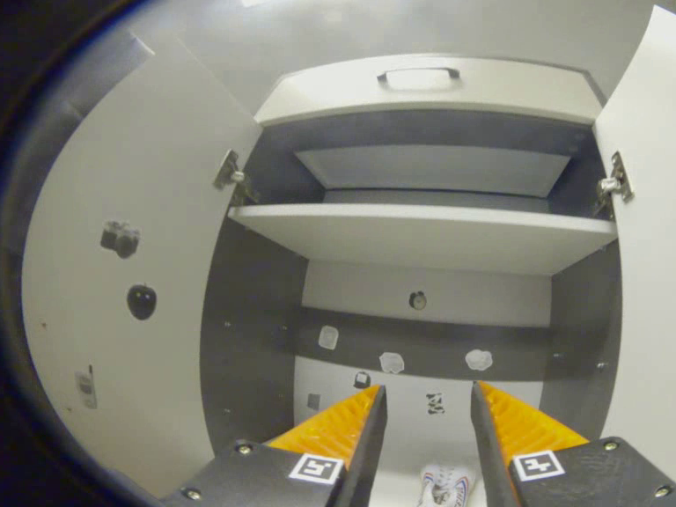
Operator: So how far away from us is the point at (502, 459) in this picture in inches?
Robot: about 2.2 inches
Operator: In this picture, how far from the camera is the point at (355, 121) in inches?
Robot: about 13.6 inches
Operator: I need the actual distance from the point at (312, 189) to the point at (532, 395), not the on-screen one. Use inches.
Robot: about 24.6 inches
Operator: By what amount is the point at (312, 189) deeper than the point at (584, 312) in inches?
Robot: about 12.4 inches
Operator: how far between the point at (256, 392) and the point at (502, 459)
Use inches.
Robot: about 18.1 inches
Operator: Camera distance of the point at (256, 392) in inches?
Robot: about 16.8 inches
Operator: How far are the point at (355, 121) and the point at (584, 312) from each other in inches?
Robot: about 16.9 inches
